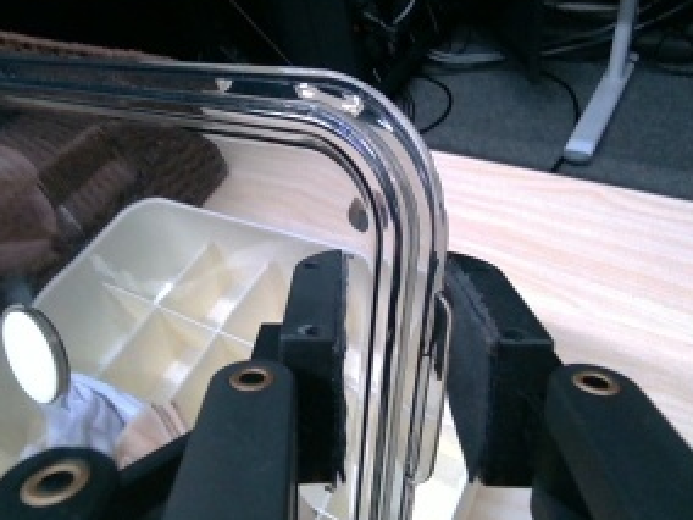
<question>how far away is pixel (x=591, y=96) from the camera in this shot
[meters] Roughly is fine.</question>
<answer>Depth: 1.45 m.</answer>
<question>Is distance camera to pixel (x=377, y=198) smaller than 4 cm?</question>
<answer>no</answer>
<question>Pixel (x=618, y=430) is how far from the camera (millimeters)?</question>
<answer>Somewhere near 61 mm.</answer>
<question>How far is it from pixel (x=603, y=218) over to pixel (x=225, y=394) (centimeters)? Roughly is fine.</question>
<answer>Just about 39 cm.</answer>
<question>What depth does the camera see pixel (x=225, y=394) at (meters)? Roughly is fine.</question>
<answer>Looks like 0.06 m.</answer>
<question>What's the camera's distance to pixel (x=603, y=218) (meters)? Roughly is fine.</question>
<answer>It's 0.39 m away.</answer>
